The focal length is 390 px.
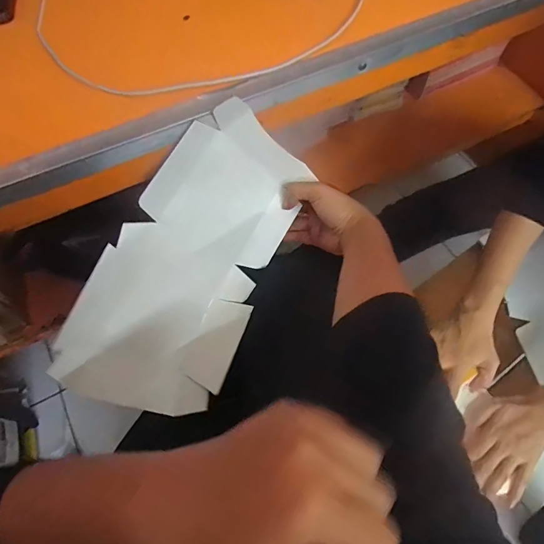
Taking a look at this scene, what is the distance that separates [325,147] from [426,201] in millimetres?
374

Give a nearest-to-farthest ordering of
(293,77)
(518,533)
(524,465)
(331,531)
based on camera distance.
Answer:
(331,531)
(293,77)
(524,465)
(518,533)

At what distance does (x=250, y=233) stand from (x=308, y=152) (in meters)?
0.718

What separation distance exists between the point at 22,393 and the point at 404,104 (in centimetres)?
129.5

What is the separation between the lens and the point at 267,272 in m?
0.471

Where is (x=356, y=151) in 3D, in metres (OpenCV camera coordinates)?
(0.250, -0.357, 1.164)

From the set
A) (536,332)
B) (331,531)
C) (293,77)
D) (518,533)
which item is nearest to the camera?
(331,531)

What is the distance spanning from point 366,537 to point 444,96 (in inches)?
48.56

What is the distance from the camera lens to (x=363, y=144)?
3.795 feet

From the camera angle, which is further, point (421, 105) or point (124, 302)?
point (421, 105)

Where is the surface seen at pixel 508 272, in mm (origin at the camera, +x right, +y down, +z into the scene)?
(334, 0, 558)

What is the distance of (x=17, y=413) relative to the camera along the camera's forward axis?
3.273 feet

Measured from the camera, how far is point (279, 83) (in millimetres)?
383

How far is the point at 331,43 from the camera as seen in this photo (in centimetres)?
39.7

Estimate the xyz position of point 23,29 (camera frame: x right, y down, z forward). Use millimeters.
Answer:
(-246, -240, 390)

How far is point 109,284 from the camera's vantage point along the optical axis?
37.5 cm

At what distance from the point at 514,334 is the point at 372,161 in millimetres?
689

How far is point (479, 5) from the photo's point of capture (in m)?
0.424

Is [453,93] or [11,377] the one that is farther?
[453,93]

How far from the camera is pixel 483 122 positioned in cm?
117.0

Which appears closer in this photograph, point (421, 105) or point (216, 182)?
point (216, 182)

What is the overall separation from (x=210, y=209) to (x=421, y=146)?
39.09 inches

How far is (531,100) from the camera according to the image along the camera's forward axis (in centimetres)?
113.9
